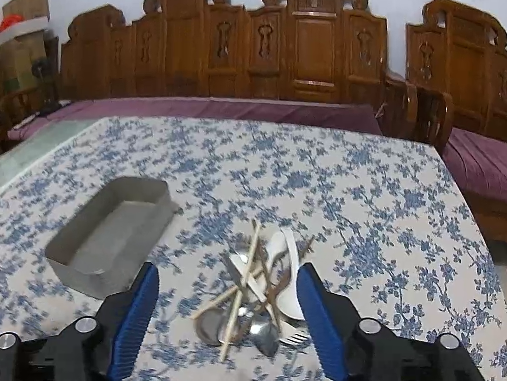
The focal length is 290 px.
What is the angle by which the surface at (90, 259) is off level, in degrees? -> 1°
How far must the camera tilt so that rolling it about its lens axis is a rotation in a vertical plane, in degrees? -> 34°
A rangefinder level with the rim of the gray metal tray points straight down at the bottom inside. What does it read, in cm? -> 5.0 cm
